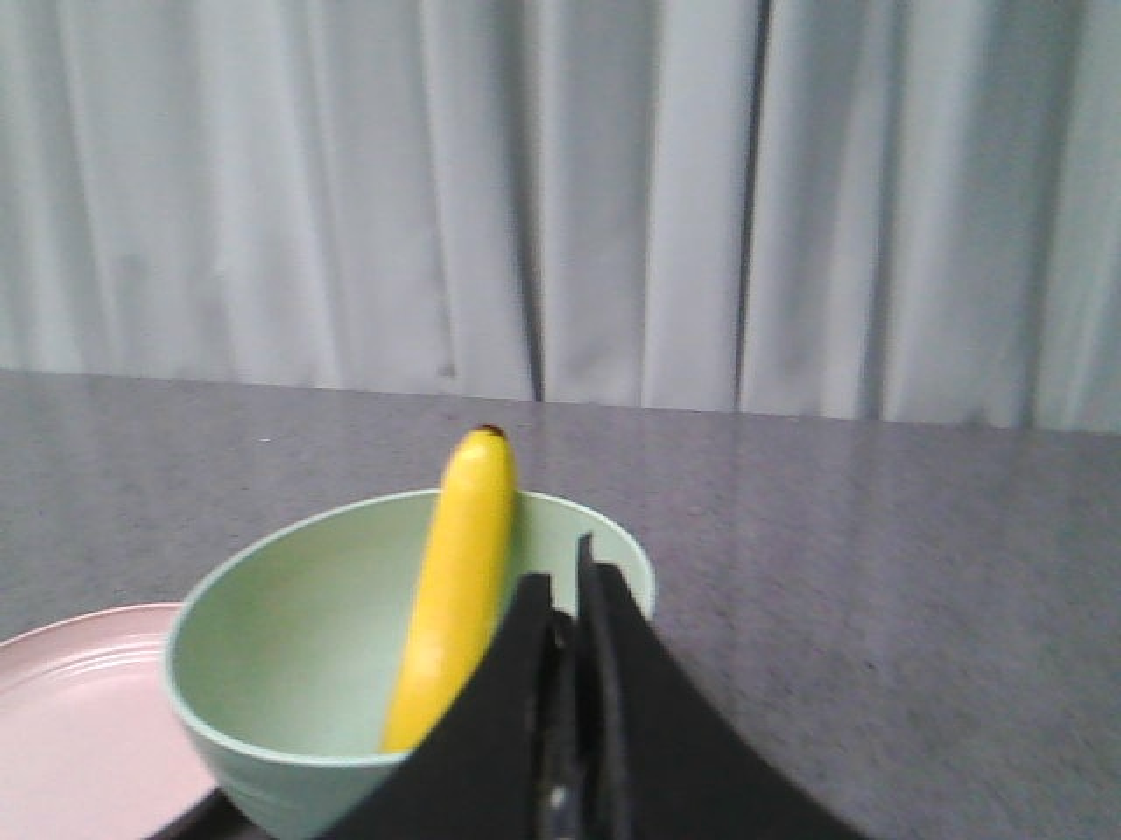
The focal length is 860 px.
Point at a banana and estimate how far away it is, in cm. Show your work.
Location: (458, 595)
Opposite edges: (418, 583), (498, 601)
Size in pixels = √((498 − 418)² + (601 − 583)²) = 82 px
Actual size ≈ 3.8 cm
Distance from the camera = focal length × actual size / size in pixels = 860 × 3.8 / 82 = 39.9 cm
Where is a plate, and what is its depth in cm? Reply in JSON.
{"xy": [98, 762], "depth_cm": 41.5}
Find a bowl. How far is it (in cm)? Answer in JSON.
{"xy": [286, 639], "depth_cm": 40.9}
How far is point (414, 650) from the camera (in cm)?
38.3
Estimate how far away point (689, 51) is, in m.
0.70
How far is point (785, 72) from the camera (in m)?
0.68
